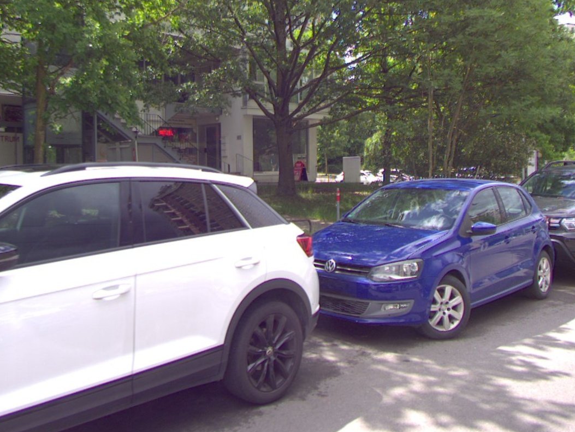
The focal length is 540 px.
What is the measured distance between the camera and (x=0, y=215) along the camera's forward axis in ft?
8.03

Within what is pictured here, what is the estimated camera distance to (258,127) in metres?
33.3

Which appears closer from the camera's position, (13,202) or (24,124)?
(13,202)

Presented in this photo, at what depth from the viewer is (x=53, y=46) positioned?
7.88m

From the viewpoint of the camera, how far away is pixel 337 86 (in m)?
19.3

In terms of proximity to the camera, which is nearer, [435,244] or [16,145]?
[435,244]

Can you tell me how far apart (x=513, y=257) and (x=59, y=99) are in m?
6.90

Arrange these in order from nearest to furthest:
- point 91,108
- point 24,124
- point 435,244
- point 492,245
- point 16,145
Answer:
1. point 435,244
2. point 492,245
3. point 91,108
4. point 24,124
5. point 16,145

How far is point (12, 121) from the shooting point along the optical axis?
67.3 feet

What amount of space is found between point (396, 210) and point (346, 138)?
51.3 meters

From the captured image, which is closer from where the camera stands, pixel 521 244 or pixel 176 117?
pixel 521 244

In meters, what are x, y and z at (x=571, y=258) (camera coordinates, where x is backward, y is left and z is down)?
(-8.20, -4.00, 0.56)

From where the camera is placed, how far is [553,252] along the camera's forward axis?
7.24 m

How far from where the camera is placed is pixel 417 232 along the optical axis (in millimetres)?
5381

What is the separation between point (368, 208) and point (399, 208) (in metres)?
0.88

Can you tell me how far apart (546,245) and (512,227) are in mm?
1042

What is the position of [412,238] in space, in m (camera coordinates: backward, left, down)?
(-5.28, -1.16, 0.19)

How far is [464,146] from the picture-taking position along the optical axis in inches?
586

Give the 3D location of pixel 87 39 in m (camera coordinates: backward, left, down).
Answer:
(-7.46, 2.90, -2.45)

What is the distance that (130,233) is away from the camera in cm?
427

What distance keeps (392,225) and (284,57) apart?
13406mm

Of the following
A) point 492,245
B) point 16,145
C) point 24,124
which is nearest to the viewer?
point 492,245

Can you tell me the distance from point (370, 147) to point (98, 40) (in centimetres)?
1080
